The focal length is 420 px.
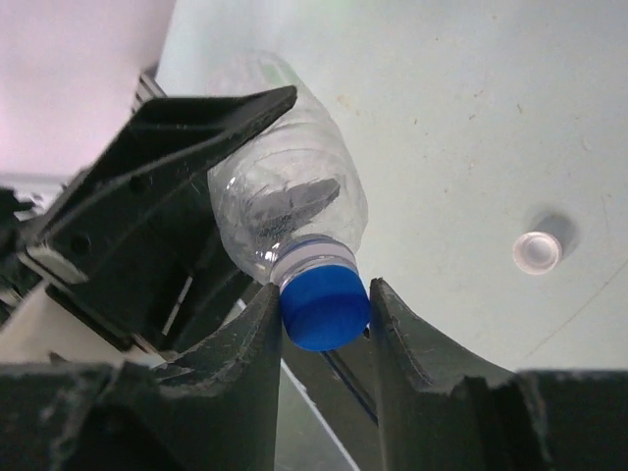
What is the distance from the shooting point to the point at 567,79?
28.5 cm

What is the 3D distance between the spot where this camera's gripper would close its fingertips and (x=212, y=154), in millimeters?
79

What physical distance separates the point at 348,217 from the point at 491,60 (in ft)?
0.777

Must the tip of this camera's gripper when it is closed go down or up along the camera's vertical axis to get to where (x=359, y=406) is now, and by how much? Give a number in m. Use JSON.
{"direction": "down", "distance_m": 0.158}

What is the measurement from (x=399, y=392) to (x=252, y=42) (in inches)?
20.75

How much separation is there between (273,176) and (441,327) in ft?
0.850

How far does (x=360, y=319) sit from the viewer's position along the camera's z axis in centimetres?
13.3

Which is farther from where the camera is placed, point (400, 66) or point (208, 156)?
point (400, 66)

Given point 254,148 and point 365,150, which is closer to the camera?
point 254,148

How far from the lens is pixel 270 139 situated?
0.593 ft

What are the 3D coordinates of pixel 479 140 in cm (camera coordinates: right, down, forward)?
(13.2, -7.6, 33.2)

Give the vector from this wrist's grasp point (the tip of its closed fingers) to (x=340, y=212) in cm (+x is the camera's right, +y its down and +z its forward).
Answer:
(0.5, -2.7, 1.4)

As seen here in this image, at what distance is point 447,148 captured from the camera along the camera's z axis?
35.2 centimetres

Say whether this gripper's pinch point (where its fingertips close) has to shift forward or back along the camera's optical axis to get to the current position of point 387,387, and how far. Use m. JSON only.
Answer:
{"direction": "back", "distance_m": 0.048}

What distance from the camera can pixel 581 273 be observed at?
28.7 cm

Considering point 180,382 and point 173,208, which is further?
point 173,208

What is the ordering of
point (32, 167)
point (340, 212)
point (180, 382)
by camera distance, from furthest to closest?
point (32, 167) → point (340, 212) → point (180, 382)

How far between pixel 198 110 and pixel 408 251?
240 mm

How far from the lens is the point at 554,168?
0.967 feet

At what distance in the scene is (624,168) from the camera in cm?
26.5

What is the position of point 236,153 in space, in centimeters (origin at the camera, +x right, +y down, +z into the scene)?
(-3.3, -3.5, 18.4)

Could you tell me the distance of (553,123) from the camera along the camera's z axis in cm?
29.3

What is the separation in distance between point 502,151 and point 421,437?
0.993 ft

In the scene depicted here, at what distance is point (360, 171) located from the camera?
41.9cm

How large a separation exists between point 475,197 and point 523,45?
0.117 metres

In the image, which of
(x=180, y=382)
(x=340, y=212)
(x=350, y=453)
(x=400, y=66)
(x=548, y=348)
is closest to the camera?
(x=180, y=382)

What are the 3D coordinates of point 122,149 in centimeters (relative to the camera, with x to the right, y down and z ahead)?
(-8.6, -3.9, 19.3)
